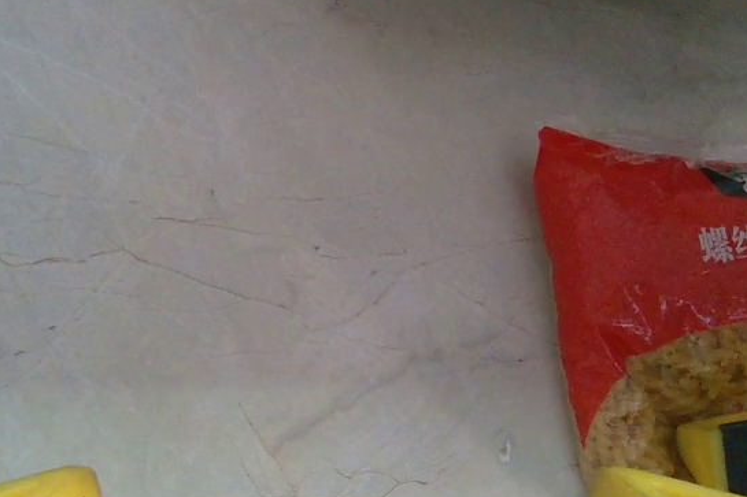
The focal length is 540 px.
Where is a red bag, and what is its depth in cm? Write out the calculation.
Position in the image: (666, 245)
Edge pixels: (660, 155), (660, 430)
Size in pixels = 430 - 155 = 275 px
Physical size: about 11.5 cm
Depth = focal length * physical size / size in pixels = 540 * 11.5 / 275 = 22.6 cm
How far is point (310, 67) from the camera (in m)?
0.219
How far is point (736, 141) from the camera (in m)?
0.303
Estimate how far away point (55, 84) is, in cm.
18.4
